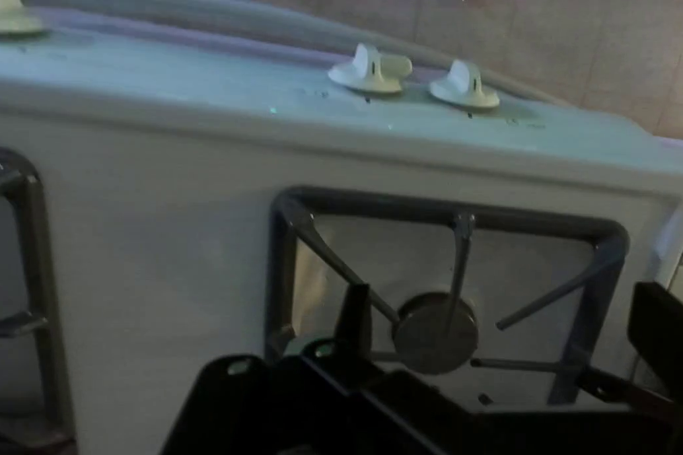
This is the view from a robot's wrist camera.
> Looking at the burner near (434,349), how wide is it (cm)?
6.7
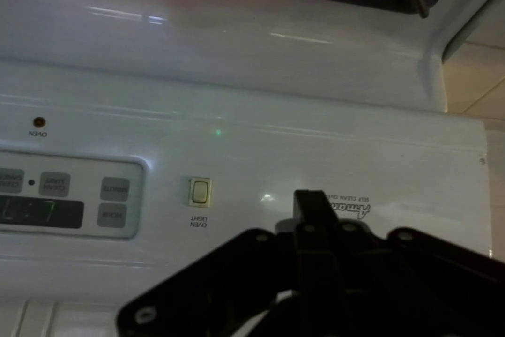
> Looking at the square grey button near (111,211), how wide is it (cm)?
1.9
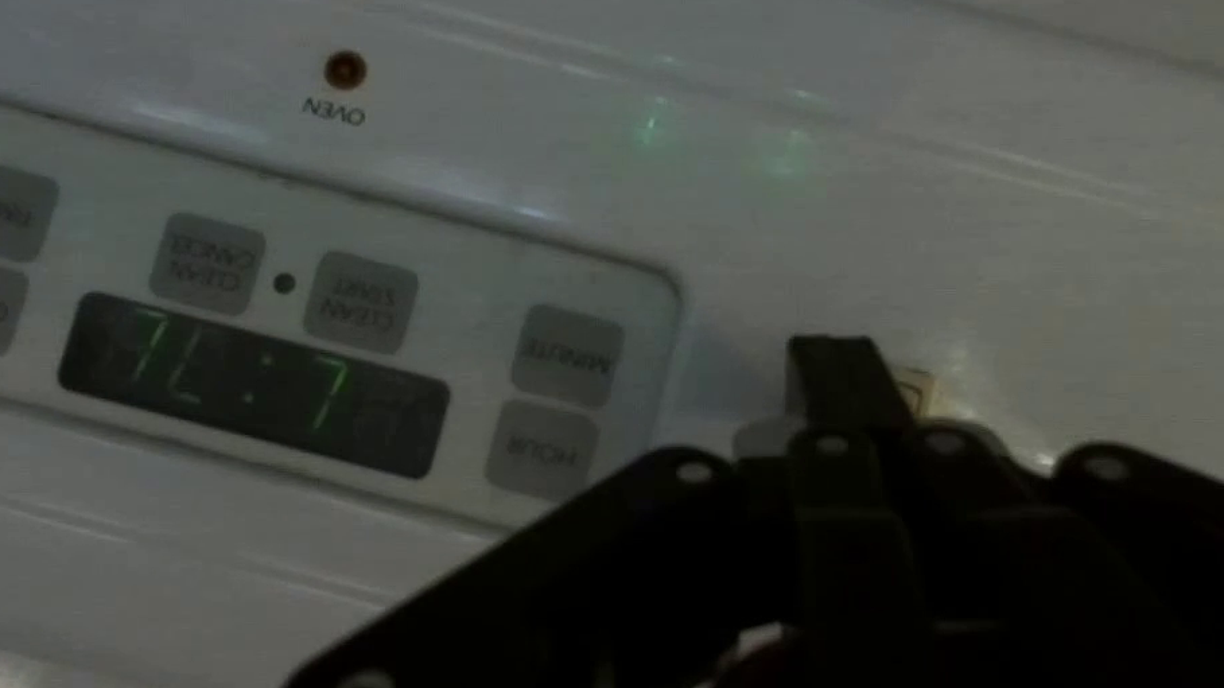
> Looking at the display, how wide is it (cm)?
1.8
